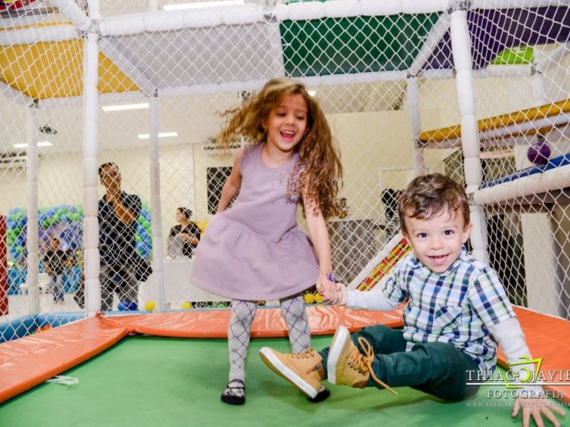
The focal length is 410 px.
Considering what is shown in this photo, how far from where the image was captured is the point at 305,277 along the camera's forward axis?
98 centimetres

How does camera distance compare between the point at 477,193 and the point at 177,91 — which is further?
the point at 177,91

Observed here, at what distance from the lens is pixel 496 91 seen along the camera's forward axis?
105 inches

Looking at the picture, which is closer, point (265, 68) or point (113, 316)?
point (113, 316)

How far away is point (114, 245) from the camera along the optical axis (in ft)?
7.19

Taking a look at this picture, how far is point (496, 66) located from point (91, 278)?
220 centimetres

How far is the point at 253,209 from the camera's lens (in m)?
1.05

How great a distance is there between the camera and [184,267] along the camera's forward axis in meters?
3.13

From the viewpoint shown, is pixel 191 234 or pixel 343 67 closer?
pixel 343 67

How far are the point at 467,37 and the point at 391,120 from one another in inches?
118

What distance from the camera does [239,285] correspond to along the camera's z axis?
970mm

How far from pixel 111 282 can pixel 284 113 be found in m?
1.65

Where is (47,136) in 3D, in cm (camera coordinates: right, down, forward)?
(-343, -111, 601)

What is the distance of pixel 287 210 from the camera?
41.9 inches

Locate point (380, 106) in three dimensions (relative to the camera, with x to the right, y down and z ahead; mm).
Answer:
(1236, -1388, 5332)

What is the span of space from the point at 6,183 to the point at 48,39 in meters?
5.71

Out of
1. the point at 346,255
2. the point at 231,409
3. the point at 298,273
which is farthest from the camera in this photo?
the point at 346,255

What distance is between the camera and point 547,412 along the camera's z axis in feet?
2.17

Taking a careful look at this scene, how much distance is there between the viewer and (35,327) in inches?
83.3

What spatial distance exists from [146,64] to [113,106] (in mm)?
3046

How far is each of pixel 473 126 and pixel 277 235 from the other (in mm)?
1000

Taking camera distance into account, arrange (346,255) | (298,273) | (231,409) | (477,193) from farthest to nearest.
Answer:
(346,255), (477,193), (298,273), (231,409)

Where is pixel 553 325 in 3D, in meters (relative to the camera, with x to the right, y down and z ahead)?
(0.79, 0.33, 1.20)
